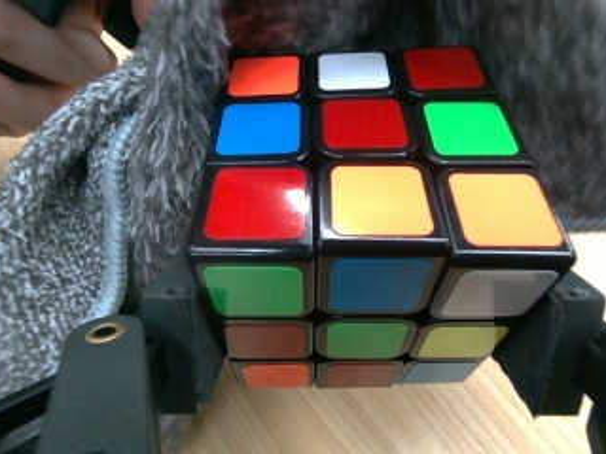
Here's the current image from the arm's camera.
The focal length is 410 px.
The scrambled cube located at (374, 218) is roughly 6.1 centimeters across.
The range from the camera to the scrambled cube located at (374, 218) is 6.8 centimeters.
